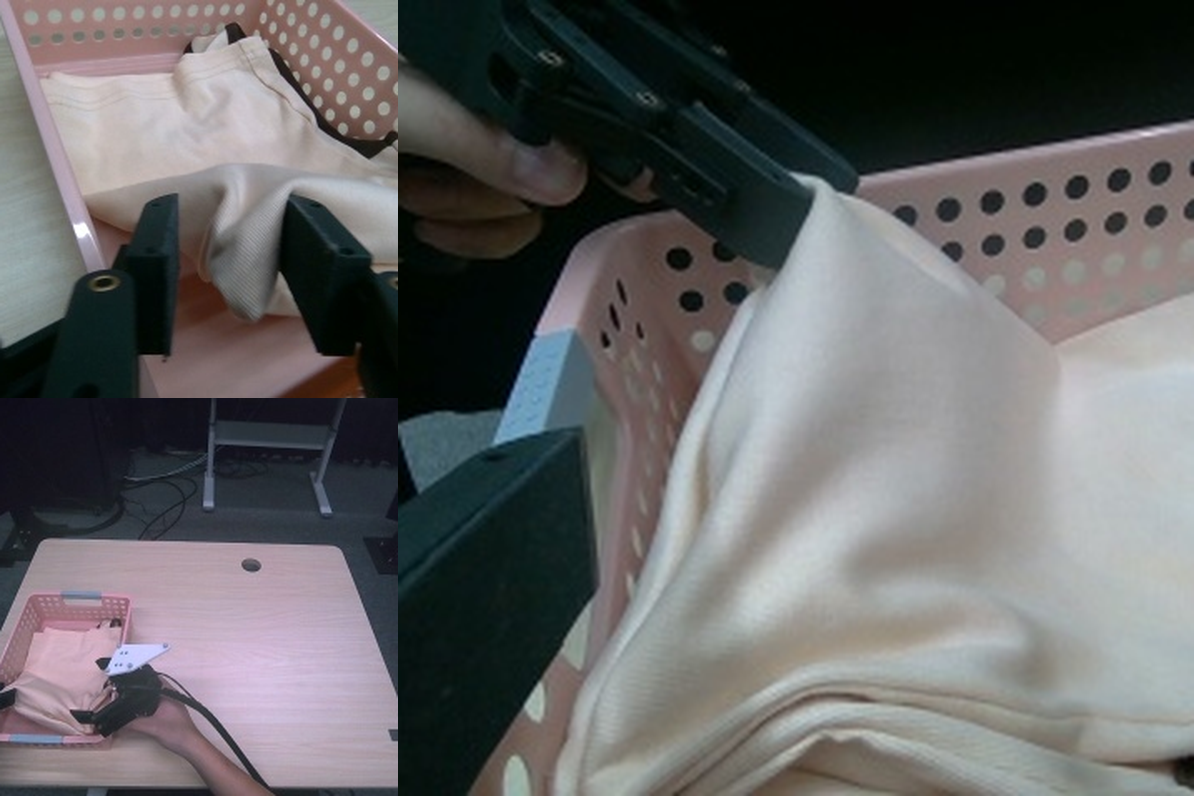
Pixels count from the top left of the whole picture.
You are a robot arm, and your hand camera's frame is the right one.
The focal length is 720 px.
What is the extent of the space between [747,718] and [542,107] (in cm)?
14.4

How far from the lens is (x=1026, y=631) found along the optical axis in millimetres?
171

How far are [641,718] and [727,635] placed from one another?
0.024 m

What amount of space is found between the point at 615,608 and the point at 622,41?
155 mm

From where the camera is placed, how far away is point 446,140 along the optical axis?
0.189m

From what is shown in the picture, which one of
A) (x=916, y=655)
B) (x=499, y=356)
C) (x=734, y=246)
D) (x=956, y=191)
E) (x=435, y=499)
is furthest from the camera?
(x=499, y=356)

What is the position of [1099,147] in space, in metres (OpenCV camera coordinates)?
(0.102, -0.084, 0.231)

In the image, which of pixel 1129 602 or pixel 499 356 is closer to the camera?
pixel 1129 602

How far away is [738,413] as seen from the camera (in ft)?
0.578

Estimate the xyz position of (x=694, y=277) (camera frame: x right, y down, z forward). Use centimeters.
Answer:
(-3.3, -4.0, 24.5)

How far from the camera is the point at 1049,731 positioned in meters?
0.154

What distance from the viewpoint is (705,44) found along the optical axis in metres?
0.227

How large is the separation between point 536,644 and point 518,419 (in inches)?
3.43

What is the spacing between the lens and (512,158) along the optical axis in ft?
0.617

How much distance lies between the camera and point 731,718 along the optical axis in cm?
15.9

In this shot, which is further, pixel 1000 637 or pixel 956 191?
pixel 956 191

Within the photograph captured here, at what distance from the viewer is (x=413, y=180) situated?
21.8 centimetres
